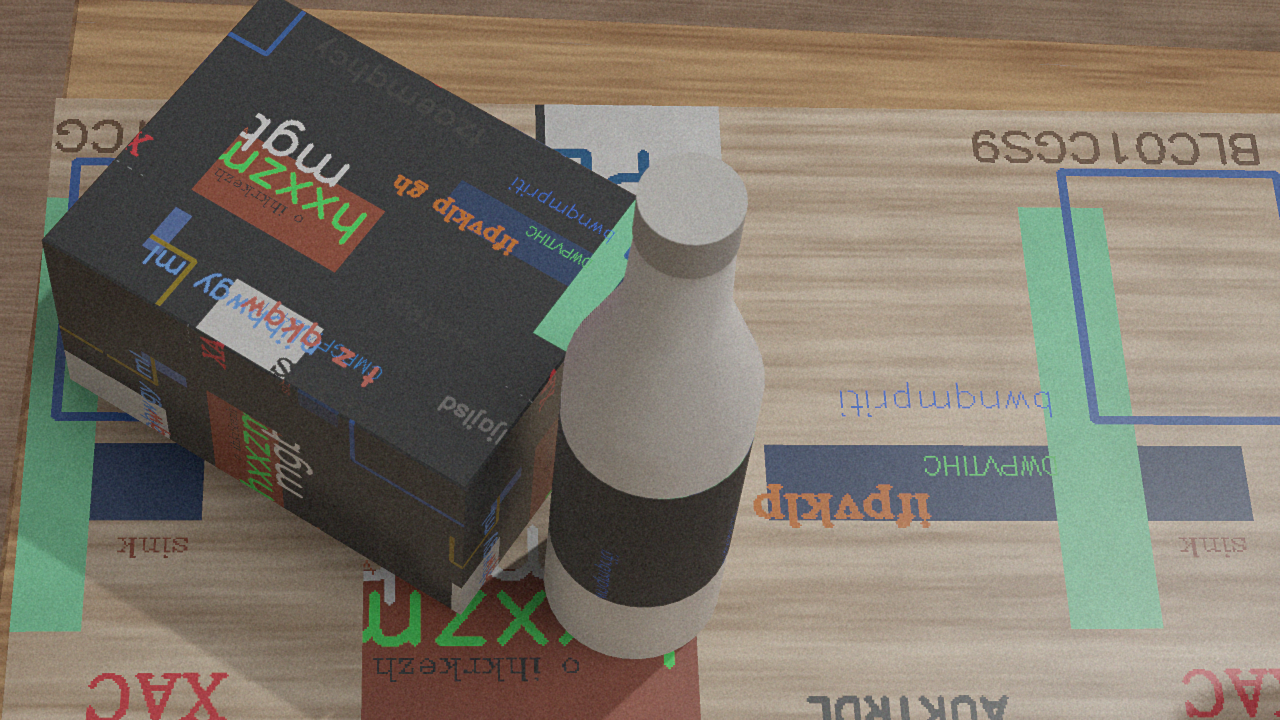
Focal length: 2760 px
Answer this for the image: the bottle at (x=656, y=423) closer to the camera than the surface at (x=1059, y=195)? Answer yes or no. yes
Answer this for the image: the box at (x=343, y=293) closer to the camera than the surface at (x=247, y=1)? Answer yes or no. yes
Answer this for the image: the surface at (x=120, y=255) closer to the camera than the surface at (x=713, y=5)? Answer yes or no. yes
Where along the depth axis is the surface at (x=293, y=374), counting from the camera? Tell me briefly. Approximately 86.5 cm.
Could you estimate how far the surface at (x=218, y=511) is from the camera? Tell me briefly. Close to 93.9 cm.
